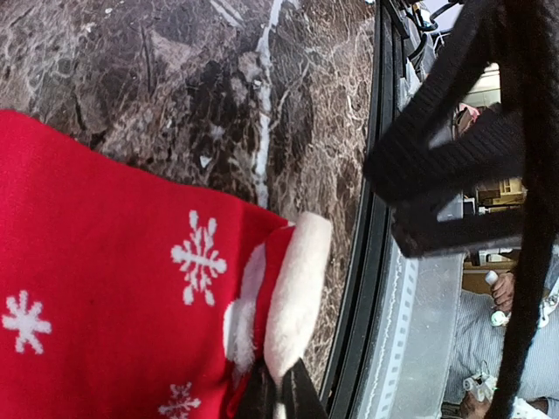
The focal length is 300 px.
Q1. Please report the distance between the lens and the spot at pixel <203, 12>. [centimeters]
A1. 8.9

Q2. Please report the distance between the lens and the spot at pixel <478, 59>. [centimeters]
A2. 6.2

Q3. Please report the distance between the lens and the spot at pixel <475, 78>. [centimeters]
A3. 6.5

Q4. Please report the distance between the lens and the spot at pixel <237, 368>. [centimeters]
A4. 8.3

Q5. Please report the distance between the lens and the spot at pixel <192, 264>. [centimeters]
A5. 7.6

